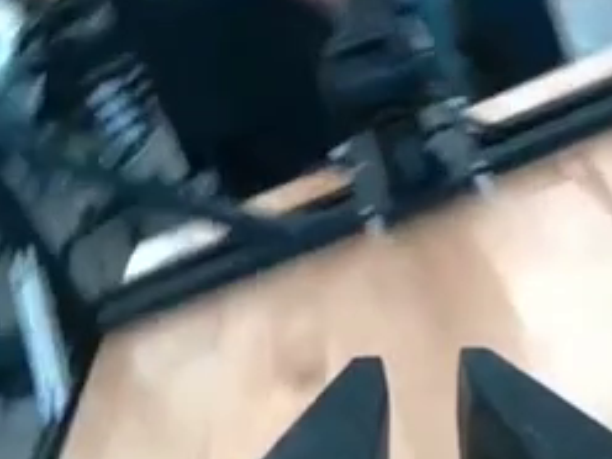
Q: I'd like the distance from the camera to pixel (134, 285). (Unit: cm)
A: 81.9
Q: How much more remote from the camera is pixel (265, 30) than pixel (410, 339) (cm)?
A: 86.6
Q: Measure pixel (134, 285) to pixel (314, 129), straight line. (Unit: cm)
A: 74.0
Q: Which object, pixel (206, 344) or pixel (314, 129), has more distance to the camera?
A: pixel (314, 129)
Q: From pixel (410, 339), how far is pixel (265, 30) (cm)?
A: 97.8
